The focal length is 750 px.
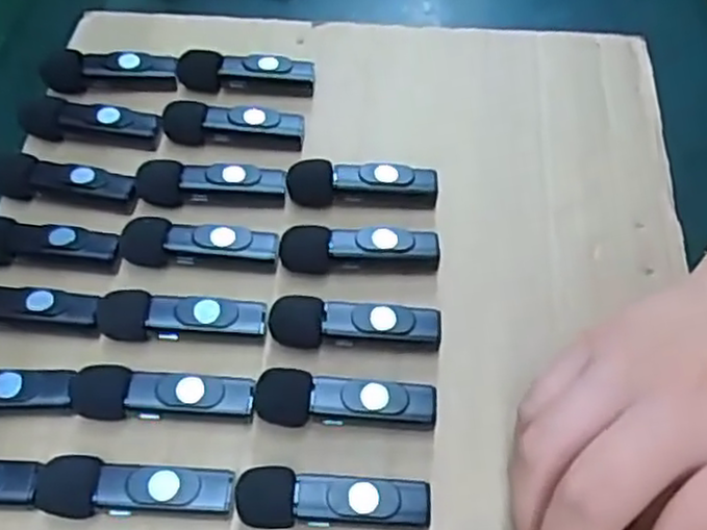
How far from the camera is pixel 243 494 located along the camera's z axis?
0.829 feet

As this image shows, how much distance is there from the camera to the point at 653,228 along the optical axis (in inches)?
12.68

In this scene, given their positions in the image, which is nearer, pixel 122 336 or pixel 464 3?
pixel 122 336

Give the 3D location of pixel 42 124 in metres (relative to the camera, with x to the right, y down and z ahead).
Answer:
(-0.142, -0.064, 0.343)

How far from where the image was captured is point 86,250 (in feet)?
1.010

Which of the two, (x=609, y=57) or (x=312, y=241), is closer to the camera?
(x=312, y=241)

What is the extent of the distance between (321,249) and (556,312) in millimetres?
99

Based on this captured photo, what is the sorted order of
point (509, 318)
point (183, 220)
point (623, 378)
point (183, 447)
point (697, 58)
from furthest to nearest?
point (697, 58) → point (183, 220) → point (509, 318) → point (183, 447) → point (623, 378)

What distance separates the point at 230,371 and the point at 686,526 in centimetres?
16.8

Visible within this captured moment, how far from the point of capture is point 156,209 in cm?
32.9

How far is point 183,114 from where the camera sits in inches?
13.55

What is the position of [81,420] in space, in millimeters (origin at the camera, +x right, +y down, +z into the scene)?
(-98, 56, 272)

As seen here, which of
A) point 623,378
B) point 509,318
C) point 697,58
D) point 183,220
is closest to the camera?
point 623,378

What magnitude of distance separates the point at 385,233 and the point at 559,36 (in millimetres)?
162

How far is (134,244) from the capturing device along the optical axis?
0.308m

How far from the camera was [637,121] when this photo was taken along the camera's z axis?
1.164ft

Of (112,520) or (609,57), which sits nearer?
(112,520)

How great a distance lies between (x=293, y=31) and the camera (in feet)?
1.298

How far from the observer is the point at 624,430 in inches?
8.26

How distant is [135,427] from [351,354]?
0.083 meters

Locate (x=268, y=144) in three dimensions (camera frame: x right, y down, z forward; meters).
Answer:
(-0.039, -0.056, 0.345)

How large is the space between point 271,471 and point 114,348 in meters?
0.083

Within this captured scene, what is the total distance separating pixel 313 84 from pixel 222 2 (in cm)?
13.9
